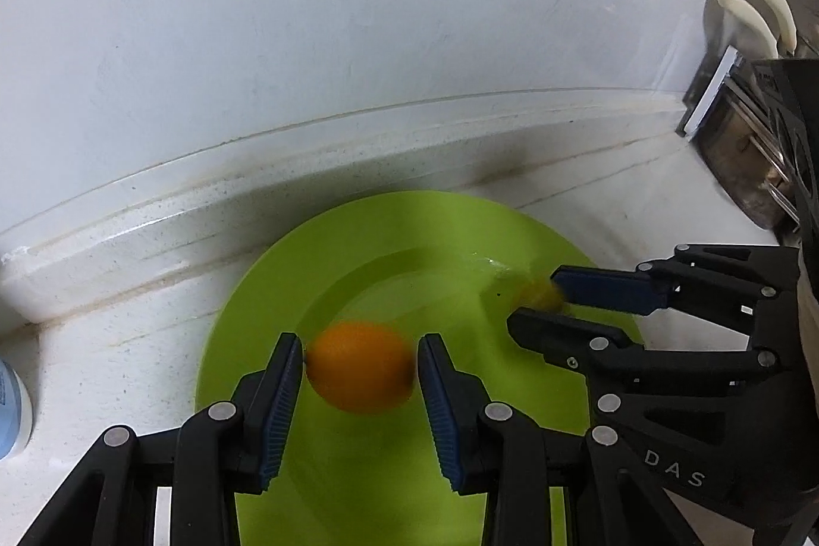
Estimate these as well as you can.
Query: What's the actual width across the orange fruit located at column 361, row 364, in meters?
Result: 0.034m
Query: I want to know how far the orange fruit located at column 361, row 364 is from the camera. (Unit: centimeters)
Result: 10.3cm
